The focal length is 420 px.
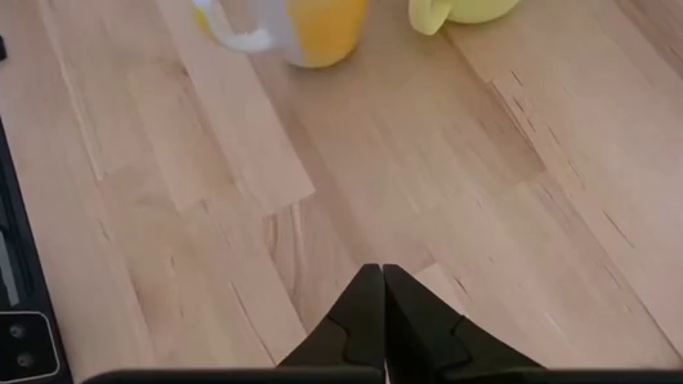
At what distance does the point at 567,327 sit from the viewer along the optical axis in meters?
0.241

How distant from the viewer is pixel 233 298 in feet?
0.887

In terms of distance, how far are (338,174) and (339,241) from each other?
0.047m

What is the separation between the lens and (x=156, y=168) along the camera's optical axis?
306 mm

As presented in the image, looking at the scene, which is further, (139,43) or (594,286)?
(139,43)

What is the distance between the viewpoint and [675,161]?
26.3cm

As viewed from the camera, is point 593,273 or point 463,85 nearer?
point 593,273

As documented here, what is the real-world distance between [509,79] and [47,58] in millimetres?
367

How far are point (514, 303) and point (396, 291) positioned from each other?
7.57 inches

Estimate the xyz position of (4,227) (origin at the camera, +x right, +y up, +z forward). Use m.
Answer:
(-0.248, -0.026, 0.307)

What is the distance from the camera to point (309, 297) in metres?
0.264

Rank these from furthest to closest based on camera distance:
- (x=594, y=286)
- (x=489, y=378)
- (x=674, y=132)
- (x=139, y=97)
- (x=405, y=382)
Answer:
(x=139, y=97)
(x=674, y=132)
(x=594, y=286)
(x=405, y=382)
(x=489, y=378)

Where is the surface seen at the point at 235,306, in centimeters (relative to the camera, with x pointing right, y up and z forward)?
(-6.9, -7.4, 26.8)

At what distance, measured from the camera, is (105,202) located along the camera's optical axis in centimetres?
30.3

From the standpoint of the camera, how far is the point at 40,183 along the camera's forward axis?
31.5 centimetres

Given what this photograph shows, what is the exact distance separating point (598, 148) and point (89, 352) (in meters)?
0.360

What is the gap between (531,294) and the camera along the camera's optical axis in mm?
249

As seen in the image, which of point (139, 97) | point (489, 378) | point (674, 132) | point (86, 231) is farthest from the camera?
point (139, 97)

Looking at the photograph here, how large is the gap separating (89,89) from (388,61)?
0.236 metres

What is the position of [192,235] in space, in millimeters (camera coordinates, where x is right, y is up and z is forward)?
(-102, -30, 287)

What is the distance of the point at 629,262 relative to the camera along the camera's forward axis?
0.812ft

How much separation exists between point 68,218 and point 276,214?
15.5cm

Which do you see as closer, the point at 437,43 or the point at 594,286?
the point at 594,286
